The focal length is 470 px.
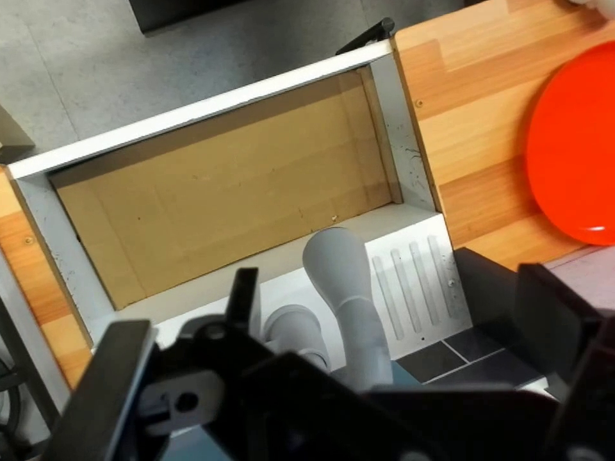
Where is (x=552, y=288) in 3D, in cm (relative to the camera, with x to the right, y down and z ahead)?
(6.8, 1.6, 13.1)

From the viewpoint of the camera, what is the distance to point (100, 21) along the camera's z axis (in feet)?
2.84

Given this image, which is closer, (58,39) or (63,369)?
(63,369)

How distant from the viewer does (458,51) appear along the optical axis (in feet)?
1.30

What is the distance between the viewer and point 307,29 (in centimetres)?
92.9

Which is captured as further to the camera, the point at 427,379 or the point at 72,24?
the point at 72,24

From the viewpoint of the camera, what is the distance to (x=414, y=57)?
1.285ft

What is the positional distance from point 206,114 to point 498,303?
28.5 centimetres

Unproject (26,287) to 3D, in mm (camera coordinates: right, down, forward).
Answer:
(-223, 45, 374)

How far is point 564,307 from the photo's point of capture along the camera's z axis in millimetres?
122

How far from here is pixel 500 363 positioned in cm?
38.5

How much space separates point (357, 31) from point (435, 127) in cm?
62.3

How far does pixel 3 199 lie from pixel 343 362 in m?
0.31

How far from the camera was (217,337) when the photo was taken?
0.350 ft

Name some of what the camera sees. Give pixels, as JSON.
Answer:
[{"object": "nozzle", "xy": [337, 262]}]

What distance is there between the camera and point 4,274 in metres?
0.36

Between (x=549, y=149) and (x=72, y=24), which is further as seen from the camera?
(x=72, y=24)

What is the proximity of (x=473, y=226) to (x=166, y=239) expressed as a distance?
0.984ft
